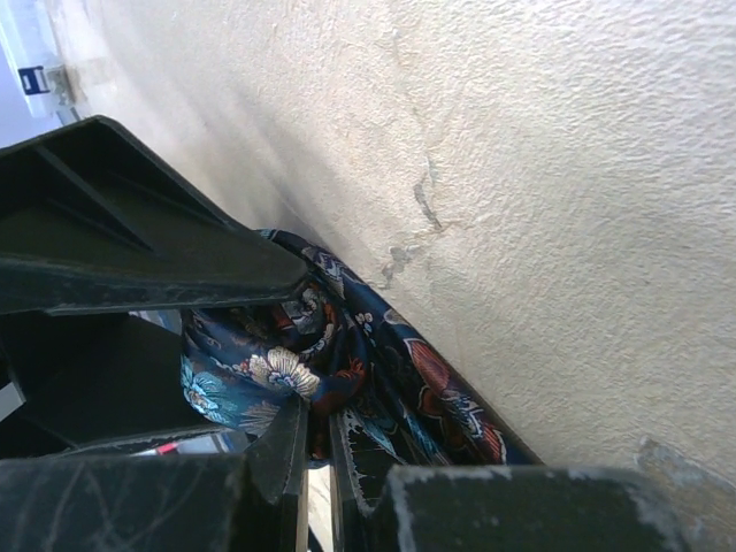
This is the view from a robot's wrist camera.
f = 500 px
Pixel (303, 229) is more remote from the camera than pixel (245, 278) by 0.04 meters.
Of the pair pixel (229, 181) and pixel (464, 222), the one farther out is pixel (229, 181).
The camera sees pixel (221, 188) at a depth of 0.22 meters.
Pixel (85, 54) appears at a camera distance of 0.38 meters.
The estimated depth of pixel (73, 268) from the camera is 0.11 meters.
Taking depth into account, pixel (73, 268) and pixel (85, 54) are 0.36 meters apart.
